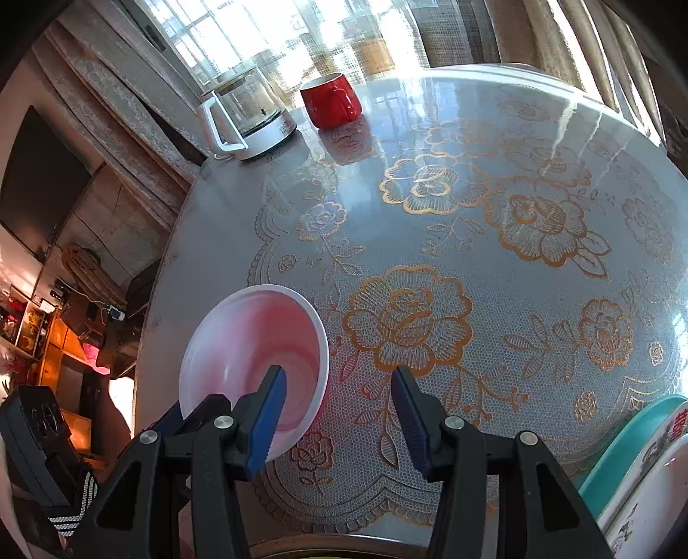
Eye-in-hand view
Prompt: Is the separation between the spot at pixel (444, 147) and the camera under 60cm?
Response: yes

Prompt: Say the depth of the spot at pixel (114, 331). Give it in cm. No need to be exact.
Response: 117cm

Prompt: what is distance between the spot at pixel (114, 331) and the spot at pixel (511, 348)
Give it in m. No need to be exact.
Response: 1.81m

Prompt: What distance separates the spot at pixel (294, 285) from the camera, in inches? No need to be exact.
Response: 9in

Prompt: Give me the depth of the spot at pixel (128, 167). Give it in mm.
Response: 675mm

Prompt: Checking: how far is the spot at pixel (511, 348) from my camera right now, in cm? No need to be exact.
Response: 14cm

